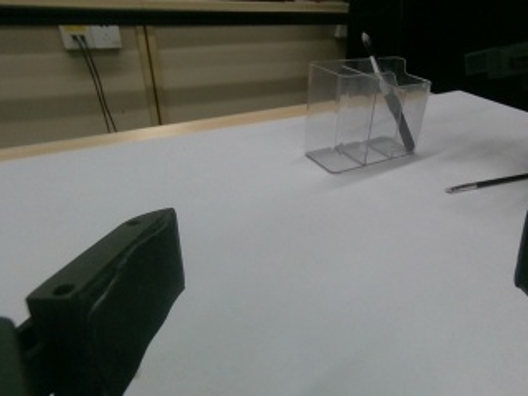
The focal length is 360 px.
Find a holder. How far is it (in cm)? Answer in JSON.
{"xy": [365, 111], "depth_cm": 35.1}
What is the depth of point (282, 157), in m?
0.396
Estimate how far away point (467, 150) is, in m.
0.447
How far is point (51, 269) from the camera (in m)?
0.232
